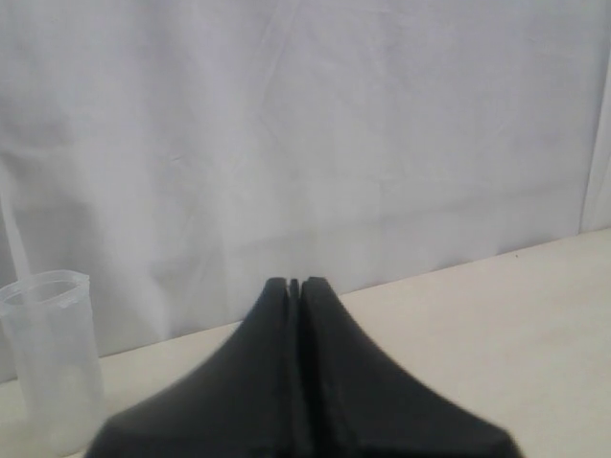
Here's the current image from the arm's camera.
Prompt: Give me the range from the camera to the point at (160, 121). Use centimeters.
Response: 59.3 cm

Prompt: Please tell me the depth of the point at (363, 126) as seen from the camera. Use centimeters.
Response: 71.0 cm

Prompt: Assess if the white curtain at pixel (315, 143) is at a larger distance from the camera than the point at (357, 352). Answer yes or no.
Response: yes

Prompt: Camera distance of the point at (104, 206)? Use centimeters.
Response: 59.5 cm

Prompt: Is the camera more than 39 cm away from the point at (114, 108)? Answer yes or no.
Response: yes

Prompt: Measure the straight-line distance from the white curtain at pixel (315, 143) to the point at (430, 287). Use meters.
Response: 0.306 m

